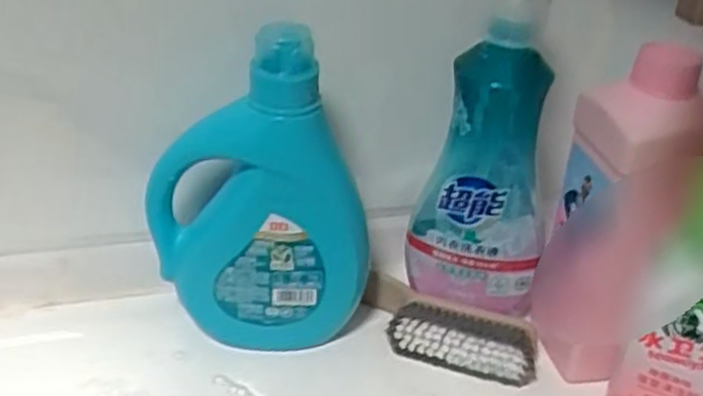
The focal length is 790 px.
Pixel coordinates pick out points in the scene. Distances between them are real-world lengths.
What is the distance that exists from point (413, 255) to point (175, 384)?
0.198 meters

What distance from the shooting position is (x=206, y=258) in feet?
1.858

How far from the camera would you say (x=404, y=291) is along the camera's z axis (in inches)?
24.25

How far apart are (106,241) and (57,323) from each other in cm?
7.5

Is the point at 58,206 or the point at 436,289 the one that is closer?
the point at 436,289

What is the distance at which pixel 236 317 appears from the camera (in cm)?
57.6

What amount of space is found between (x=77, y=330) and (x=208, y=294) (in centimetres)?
12.9

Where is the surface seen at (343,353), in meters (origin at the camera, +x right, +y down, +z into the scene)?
(-0.006, 0.118, 0.603)

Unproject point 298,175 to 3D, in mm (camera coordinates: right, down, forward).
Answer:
(-35, -15, 534)

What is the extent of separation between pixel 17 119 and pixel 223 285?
0.200 m

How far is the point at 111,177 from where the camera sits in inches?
27.43

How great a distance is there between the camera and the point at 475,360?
576 mm

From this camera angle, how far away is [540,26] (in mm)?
525

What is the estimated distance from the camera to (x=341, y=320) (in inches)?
23.23

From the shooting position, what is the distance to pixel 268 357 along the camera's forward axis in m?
0.590

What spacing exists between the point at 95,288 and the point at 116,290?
0.016 meters

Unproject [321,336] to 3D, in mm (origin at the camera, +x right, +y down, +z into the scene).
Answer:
(-22, 104, 596)

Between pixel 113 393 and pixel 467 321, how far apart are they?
0.840ft

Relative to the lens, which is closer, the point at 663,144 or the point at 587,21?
the point at 663,144

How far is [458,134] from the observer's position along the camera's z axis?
1.813 ft

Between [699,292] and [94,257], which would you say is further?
[94,257]

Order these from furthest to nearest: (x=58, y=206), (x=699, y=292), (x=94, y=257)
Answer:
(x=58, y=206)
(x=94, y=257)
(x=699, y=292)

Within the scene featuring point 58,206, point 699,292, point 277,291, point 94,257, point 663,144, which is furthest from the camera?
point 58,206
